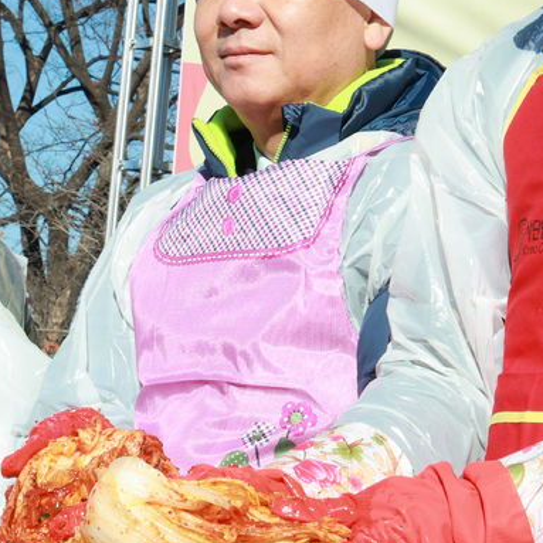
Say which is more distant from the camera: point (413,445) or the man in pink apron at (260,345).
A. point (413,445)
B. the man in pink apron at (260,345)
B
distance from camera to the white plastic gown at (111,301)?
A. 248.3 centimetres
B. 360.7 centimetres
A
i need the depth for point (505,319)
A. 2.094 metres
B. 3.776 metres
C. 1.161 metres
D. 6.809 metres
A
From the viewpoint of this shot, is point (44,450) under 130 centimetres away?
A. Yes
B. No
B
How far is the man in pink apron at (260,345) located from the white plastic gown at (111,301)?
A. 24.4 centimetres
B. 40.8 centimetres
A
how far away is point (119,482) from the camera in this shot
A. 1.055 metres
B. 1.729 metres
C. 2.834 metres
B
